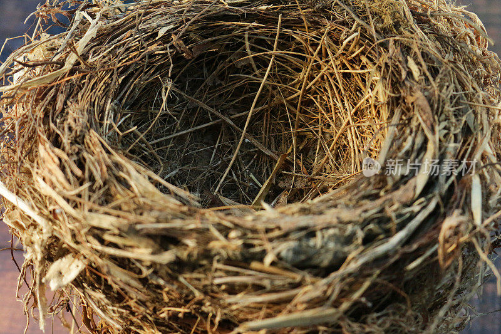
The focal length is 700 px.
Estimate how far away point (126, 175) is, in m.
0.184
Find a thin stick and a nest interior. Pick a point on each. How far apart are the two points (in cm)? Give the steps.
Thin stick: pixel (252, 108), depth ≈ 22.9 cm
Nest interior: pixel (250, 109), depth ≈ 23.4 cm
Gap in the image plane ≈ 0.0 cm
Depth gap = 23.4 - 22.9 = 0.5 cm
Straight-line distance = sqrt(gap in the image plane^2 + depth gap^2) = sqrt(0.0^2 + 0.5^2) = 0.5 cm
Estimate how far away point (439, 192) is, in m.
0.178
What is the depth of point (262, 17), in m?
0.228
